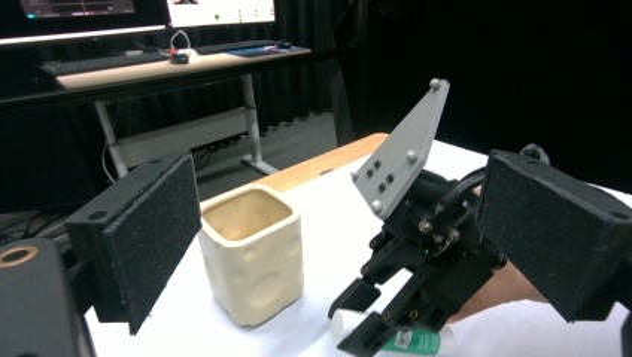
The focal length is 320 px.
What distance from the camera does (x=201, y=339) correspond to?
0.992 feet

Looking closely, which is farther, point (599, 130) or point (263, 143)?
point (263, 143)

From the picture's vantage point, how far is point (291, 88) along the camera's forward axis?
2.57 meters

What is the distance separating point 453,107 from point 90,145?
1.71 metres

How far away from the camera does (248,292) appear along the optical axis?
0.925ft

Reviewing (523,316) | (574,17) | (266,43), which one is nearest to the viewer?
(523,316)

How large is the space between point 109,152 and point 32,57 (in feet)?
1.64

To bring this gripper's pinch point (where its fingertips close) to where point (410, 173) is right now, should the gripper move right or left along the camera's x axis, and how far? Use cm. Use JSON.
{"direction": "right", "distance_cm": 4.0}

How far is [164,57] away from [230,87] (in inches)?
31.87

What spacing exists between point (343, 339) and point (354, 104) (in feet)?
4.96

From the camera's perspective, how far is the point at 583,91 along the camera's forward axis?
85.0 cm

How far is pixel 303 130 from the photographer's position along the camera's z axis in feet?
8.59

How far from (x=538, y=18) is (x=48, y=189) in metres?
2.08

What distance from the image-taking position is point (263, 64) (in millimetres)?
1279

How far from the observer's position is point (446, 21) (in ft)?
3.79

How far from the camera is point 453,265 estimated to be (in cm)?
18.2

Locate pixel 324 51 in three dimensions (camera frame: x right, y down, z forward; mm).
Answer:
(45, -574, 1458)

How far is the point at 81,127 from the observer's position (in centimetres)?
157.5

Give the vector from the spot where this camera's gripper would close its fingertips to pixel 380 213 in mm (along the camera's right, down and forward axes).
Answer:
(25, 12, 60)

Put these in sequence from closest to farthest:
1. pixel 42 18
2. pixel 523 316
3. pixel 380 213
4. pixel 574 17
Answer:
pixel 380 213, pixel 523 316, pixel 574 17, pixel 42 18

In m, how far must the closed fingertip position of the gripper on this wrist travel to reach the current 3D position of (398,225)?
0.08

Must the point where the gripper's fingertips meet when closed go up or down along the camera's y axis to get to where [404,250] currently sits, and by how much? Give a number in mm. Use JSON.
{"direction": "down", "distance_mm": 47}

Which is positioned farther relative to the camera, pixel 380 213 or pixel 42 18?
pixel 42 18

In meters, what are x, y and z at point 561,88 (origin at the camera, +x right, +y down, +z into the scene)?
(0.689, -0.250, 0.893)

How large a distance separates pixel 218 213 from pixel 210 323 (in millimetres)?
109

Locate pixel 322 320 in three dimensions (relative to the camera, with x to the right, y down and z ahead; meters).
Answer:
(0.008, 0.141, 0.318)
